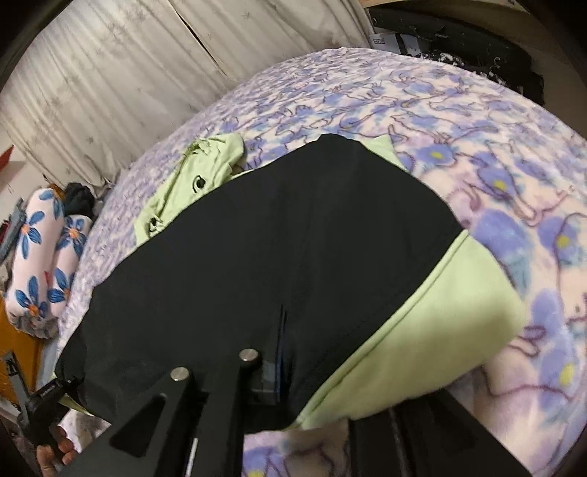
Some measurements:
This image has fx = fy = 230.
The camera is separated from the spot at <258, 308> by 16 centimeters.
In this image, the depth of the spot at <195, 218> is roughly 27 centimeters.
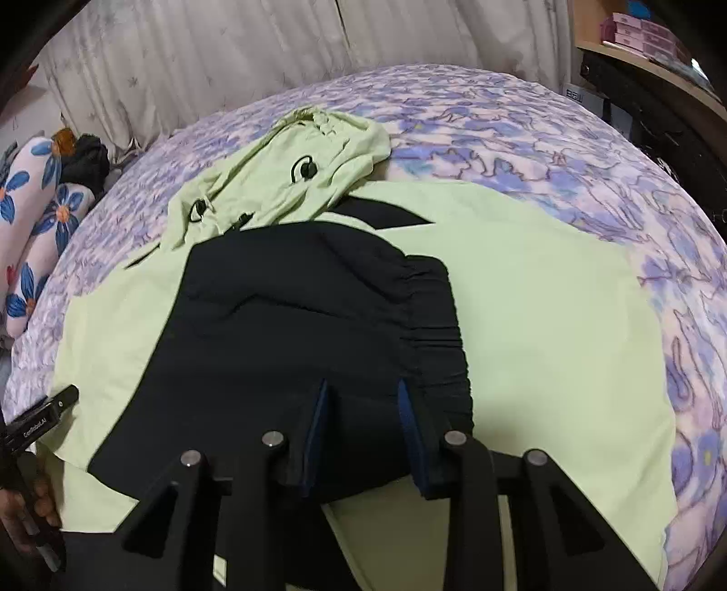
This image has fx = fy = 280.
The camera is separated from the spot at <568, 480> by 5 centimeters.
In this image, the depth of the spot at <358, 453> is roughly 10 centimeters.
